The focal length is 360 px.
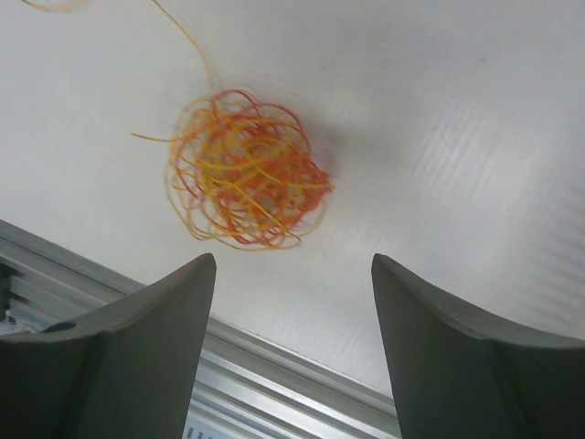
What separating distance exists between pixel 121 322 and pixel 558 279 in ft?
0.90

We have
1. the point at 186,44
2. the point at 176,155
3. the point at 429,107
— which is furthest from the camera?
the point at 176,155

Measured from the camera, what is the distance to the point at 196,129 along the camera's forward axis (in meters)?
0.26

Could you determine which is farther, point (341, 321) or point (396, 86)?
point (341, 321)

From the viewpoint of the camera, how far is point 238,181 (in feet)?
0.80

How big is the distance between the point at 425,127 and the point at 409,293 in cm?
16.2

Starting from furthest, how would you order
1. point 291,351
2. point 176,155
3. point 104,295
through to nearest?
1. point 104,295
2. point 291,351
3. point 176,155

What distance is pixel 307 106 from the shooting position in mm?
244

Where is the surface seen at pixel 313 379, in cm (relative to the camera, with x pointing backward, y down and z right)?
(-31.5, 13.7, 1.7)

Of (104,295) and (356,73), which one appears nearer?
(356,73)

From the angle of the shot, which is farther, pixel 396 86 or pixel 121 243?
pixel 121 243

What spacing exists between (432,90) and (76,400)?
0.775 feet

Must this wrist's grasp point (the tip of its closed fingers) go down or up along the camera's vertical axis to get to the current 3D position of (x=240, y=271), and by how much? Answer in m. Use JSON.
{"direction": "down", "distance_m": 0.021}

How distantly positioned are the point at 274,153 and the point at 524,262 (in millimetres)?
188

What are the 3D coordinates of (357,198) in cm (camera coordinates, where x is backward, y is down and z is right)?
(-25.6, -1.9, 4.6)

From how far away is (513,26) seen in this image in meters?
0.20

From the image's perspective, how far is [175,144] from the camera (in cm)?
27.3

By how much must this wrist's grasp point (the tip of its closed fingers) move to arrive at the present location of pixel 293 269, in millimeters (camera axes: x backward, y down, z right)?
(-135, 18, 2)

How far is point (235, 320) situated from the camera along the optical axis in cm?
31.3

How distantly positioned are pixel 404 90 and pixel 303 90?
0.216 feet

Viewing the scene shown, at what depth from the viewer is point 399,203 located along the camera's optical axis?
251 millimetres

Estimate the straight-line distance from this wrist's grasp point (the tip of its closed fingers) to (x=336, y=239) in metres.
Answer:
0.12

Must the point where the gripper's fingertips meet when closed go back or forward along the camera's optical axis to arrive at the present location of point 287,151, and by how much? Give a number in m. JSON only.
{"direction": "forward", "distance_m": 0.093}

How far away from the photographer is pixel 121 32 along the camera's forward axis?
0.26 metres

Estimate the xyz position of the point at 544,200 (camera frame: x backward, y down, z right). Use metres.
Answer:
(-0.230, -0.015, 0.163)

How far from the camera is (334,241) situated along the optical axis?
0.27 meters

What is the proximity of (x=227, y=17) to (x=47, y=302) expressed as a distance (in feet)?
1.05
